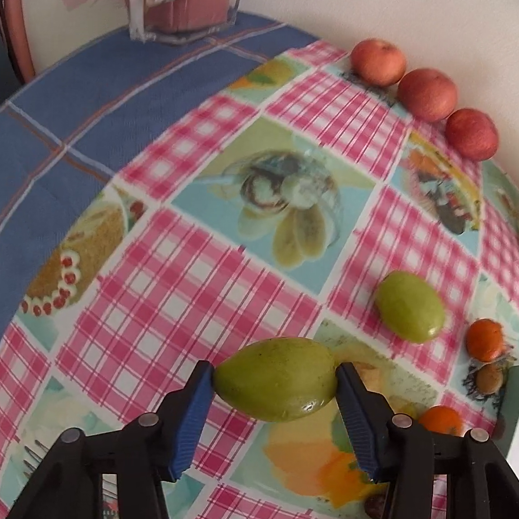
(1) If you reflected this image in a mirror held along its bottom edge, would the reflection show the green fruit at (272, 380) to the right or left of the orange at (440, 418)?
Solution: left
(2) Which way, left or right, would the orange at (440, 418) travel in the picture if someone kicked it straight away from the green fruit at (272, 380)?
Solution: right
